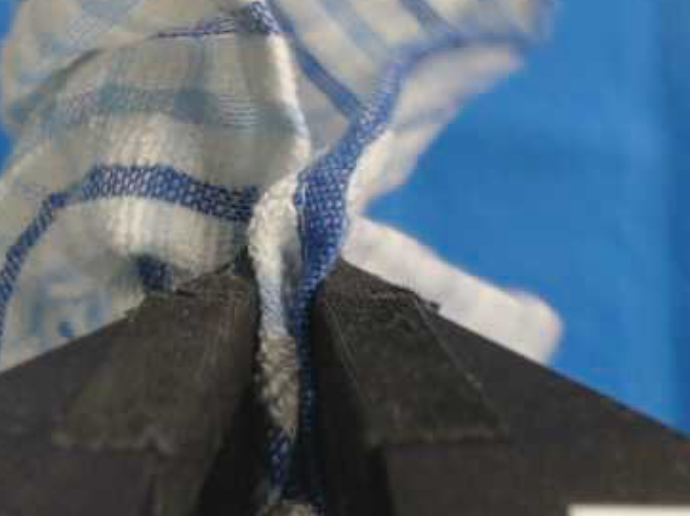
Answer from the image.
### Tell me how far into the scene the point at (652, 115) sits, measured from the camera. Use m.
0.440

### Tell me which of the point at (626, 480) and the point at (500, 99) sits nearer to the lens.
point at (626, 480)

### Does the camera see the point at (666, 364) from a shorter distance than the point at (591, 48)?
yes

### How far into the scene is the point at (574, 425), counting from the camera, in m?
0.101

### Based on this photo, what's the distance between the point at (563, 19) and the point at (574, 425), in m?
0.369

